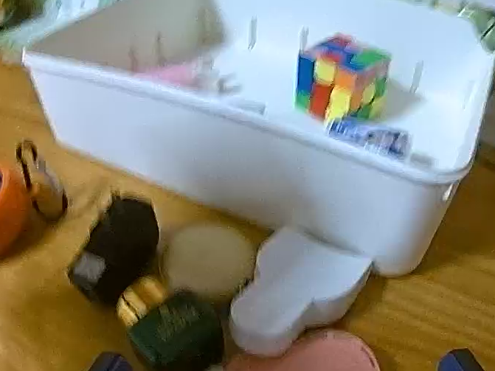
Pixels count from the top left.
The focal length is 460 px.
The white case at pixel (x=299, y=292), compared to the beige puck, appears on the right side in the image.
Moving the white bin at pixel (x=251, y=163) over to the colour cube at pixel (x=341, y=76) requires a horizontal shift in the frame to the right.
the white case at pixel (x=299, y=292) is the destination; in depth from the camera, the colour cube at pixel (x=341, y=76) goes closer
Along the image's vertical axis, the beige puck is displaced from the colour cube at pixel (x=341, y=76) in this direction: down.
